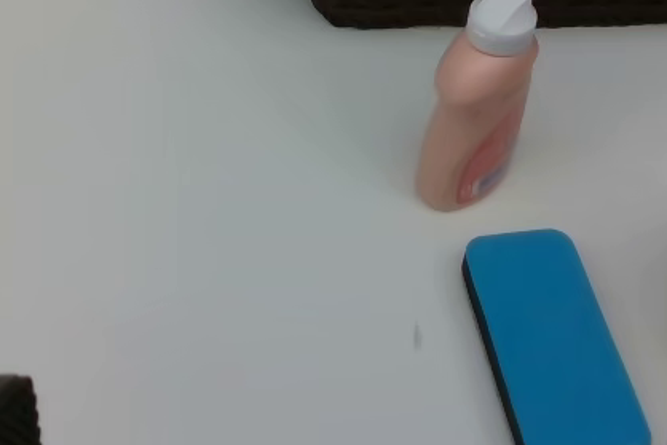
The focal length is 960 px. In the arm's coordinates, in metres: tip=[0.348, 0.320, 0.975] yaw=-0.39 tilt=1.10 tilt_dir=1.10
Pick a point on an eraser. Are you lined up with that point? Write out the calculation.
Eraser: pixel (554, 353)
Spot straight below the gripper: below the image
Gap right in the image ≈ 0.131 m
Gap up in the image ≈ 0.147 m
Image right, in the arm's axes = (cos(yaw), sin(yaw)) = (cos(-0.39), sin(-0.39)) = (0.925, -0.380)
Image up, in the arm's axes = (-sin(yaw), cos(yaw)) = (0.380, 0.925)
Move = gap right * image right + gap up * image up = 0.131 * (0.925, -0.380) + 0.147 * (0.380, 0.925) = (0.177, 0.086) m
Target = tip + move = (0.348, 0.320) + (0.177, 0.086) = (0.525, 0.406) m
Length of the move = sqrt(0.177^2 + 0.086^2) = 0.197 m
Lined up (within 0.02 m)? 0.197 >= 0.02, so no
